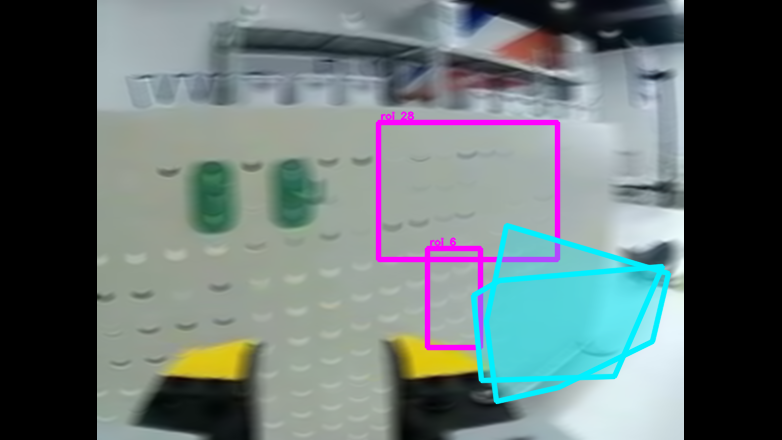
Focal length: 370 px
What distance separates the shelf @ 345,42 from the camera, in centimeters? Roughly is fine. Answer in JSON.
{"result_cm": 240}
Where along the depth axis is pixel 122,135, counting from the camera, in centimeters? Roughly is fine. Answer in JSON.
{"result_cm": 17}
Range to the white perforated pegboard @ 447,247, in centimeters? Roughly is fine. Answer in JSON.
{"result_cm": 32}
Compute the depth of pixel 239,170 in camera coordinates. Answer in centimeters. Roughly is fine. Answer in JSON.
{"result_cm": 21}
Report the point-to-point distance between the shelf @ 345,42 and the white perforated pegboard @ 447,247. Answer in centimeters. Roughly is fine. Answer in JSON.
{"result_cm": 247}
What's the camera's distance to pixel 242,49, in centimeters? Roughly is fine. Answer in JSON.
{"result_cm": 223}
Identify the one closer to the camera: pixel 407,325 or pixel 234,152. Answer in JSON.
{"result": "pixel 234,152"}
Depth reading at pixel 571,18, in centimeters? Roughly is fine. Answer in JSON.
{"result_cm": 417}
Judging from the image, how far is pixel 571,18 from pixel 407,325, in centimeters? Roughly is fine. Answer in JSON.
{"result_cm": 542}
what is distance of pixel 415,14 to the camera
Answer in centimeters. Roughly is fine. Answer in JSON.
{"result_cm": 277}
